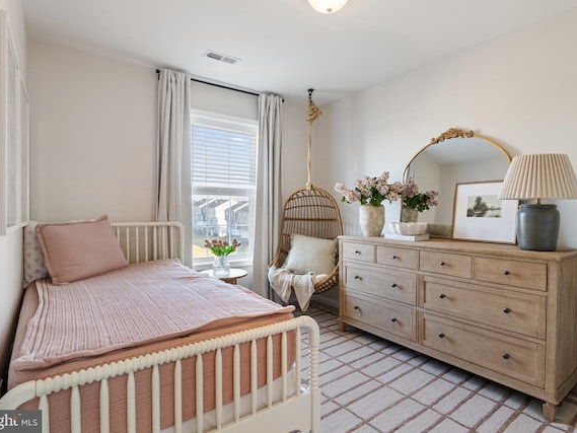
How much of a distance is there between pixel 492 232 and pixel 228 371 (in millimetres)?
2106

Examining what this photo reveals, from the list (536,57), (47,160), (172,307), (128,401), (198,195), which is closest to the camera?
(128,401)

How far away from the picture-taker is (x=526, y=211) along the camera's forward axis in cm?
193

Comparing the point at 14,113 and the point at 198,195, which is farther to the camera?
the point at 198,195

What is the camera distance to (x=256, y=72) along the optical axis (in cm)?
308

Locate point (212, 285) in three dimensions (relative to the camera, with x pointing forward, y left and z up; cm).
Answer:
(194, 45, -41)

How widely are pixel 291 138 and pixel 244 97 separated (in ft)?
2.32

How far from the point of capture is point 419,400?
192 centimetres

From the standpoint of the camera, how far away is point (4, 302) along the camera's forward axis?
1464 mm

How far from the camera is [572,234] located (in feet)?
6.68

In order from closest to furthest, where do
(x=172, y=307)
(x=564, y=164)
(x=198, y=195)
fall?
1. (x=172, y=307)
2. (x=564, y=164)
3. (x=198, y=195)

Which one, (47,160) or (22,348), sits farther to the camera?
(47,160)

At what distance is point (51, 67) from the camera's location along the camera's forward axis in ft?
8.63

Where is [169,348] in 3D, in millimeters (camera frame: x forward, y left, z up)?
(1106, 395, -440)

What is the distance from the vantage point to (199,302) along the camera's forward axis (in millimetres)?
1584

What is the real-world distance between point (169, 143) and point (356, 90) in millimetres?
1989

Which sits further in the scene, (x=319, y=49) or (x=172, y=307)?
(x=319, y=49)

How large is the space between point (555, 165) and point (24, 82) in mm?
3448

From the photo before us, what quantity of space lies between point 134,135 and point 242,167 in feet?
3.65

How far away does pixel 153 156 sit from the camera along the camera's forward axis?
304 cm

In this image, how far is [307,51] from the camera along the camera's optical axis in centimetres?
265

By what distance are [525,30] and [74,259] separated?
343 cm

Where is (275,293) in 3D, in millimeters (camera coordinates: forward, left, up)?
(3664, 144, -859)
